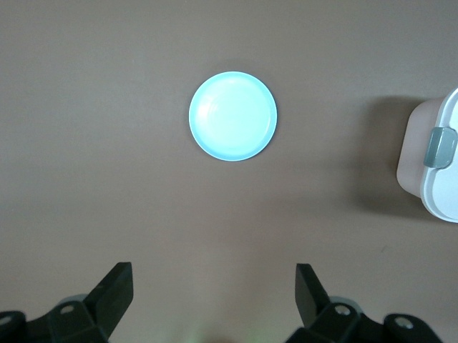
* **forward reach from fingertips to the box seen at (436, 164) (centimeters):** 28.6
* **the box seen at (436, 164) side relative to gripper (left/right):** right
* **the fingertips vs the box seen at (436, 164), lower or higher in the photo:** lower
